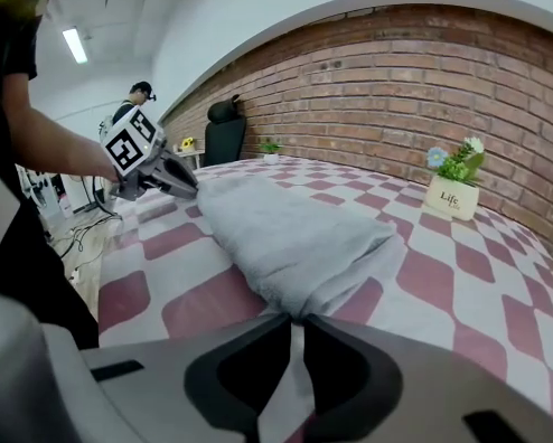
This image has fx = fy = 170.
| farther object (the point at x=171, y=304 | the point at x=153, y=147) | the point at x=153, y=147 |
| measured depth of the point at x=217, y=159 | 1.194 m |
| direct distance the point at x=153, y=147–the point at x=171, y=304 | 0.273 m |
| 3D distance between the point at x=260, y=141 and the point at x=290, y=148 | 0.281 m |
| the point at x=290, y=148 compared to the point at x=430, y=116, nearer | the point at x=430, y=116 |
| Euclidean distance the point at x=430, y=116 to the point at x=217, y=159 | 1.237 m |
| range to the point at x=260, y=141 | 1.082 m |
| the point at x=150, y=194 z distance from camera | 0.447 m |
